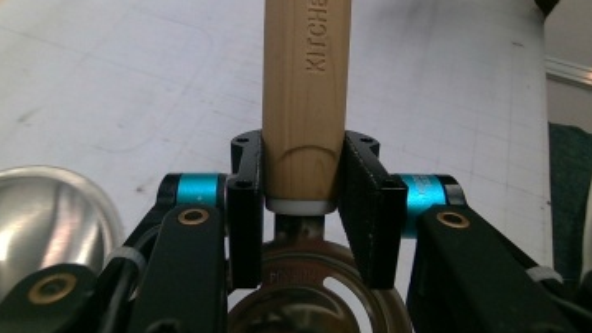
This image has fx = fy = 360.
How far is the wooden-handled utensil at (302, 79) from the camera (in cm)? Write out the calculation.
Actual size ≈ 2.0 cm
Endpoints: (264, 78), (346, 81)
Apparent size = √((346 − 264)² + (81 − 78)²) = 82 px
Distance = focal length × actual size ÷ apparent size = 360 × 2.0 ÷ 82 = 8.8 cm
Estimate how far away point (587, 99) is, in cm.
120.0
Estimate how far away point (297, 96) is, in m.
0.086
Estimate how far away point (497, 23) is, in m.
0.342
